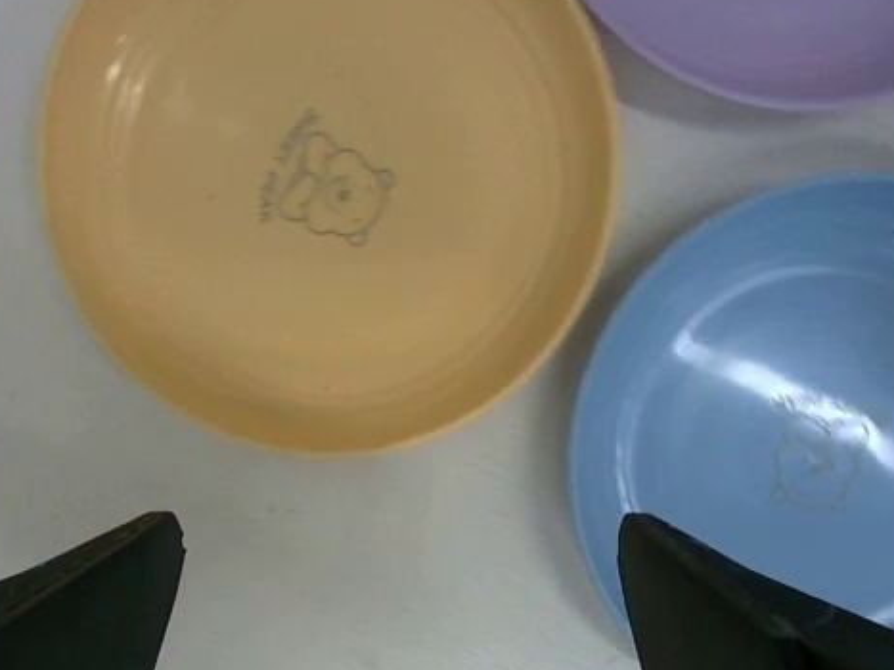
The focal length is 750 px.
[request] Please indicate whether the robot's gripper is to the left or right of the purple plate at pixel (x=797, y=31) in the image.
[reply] left
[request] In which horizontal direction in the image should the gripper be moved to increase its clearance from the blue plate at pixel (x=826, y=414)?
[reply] left
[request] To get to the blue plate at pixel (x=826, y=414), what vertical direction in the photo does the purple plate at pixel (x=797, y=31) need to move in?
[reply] down
